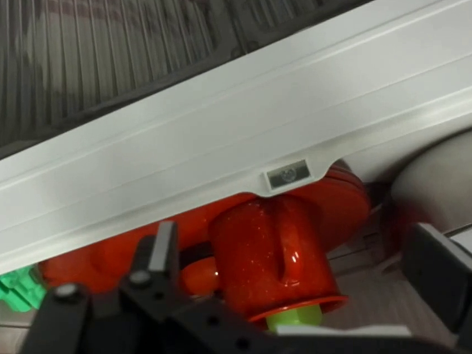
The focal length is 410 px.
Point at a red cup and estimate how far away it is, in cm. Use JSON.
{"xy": [276, 278], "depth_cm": 26.8}
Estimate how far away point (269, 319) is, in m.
0.266
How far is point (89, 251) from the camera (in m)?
0.290
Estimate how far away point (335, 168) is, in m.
0.255
